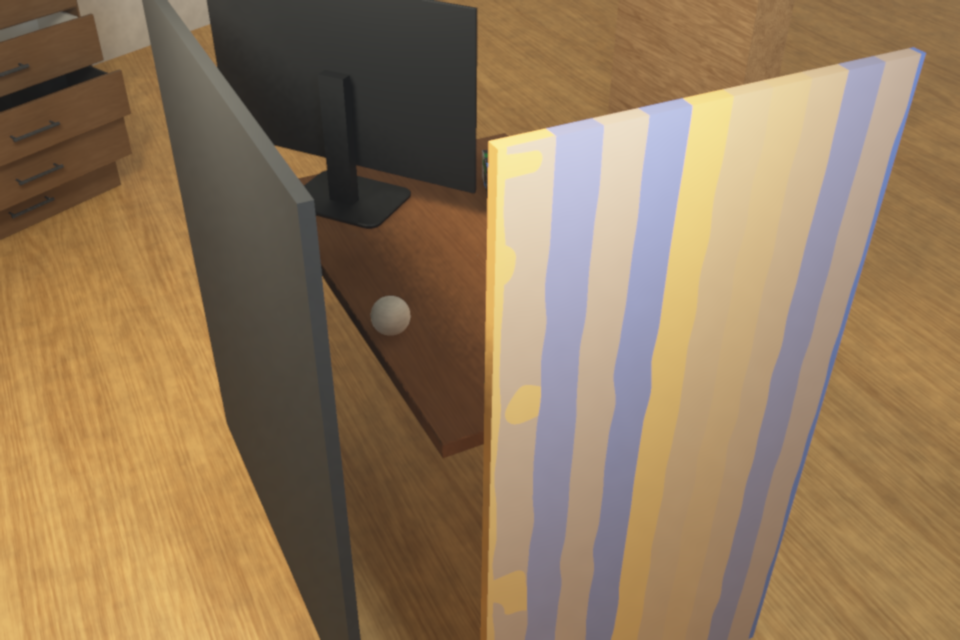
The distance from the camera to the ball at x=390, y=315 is 5.2 ft.
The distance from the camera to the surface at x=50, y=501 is 7.1 ft.
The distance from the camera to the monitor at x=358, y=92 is 6.0 ft.
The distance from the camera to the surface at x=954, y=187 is 11.0 ft.
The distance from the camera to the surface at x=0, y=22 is 9.1 ft.
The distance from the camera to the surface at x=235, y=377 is 6.5 ft.
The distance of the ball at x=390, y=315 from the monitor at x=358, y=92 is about 1.6 ft.
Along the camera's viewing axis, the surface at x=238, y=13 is 6.1 ft out.
